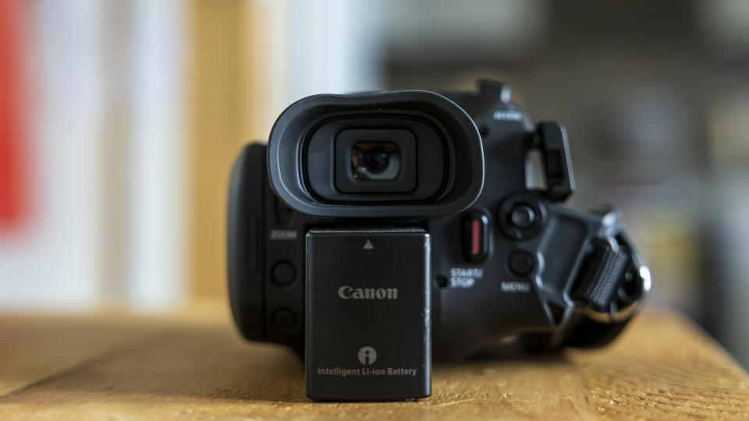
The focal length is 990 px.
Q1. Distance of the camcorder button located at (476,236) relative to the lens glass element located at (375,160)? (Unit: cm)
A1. approximately 4.5 cm

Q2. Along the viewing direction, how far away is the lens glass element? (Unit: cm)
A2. approximately 33.1 cm

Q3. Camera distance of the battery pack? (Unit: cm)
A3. approximately 31.1 cm

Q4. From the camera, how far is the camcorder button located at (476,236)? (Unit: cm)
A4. approximately 34.2 cm

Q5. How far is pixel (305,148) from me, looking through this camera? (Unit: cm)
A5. approximately 32.4 cm

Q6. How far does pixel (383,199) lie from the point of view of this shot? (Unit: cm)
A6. approximately 32.5 cm

